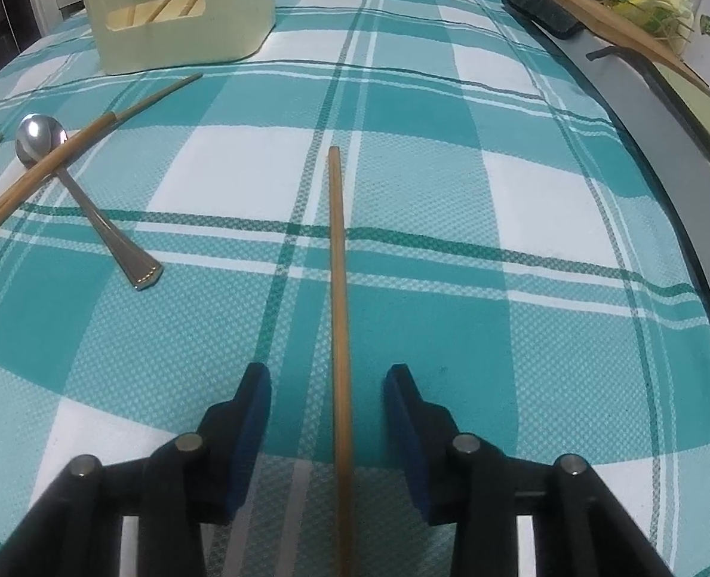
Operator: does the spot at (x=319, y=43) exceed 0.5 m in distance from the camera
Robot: no
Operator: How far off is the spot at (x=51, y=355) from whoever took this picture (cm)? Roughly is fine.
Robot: 12 cm from the camera.
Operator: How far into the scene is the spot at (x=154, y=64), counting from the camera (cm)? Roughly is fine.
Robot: Somewhere near 24 cm.
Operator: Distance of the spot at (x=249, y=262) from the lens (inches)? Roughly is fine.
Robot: Approximately 6 in.
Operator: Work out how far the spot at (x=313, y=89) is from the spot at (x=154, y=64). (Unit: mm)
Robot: 155 mm or so.
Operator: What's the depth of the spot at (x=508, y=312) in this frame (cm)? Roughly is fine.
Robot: It's 15 cm away.
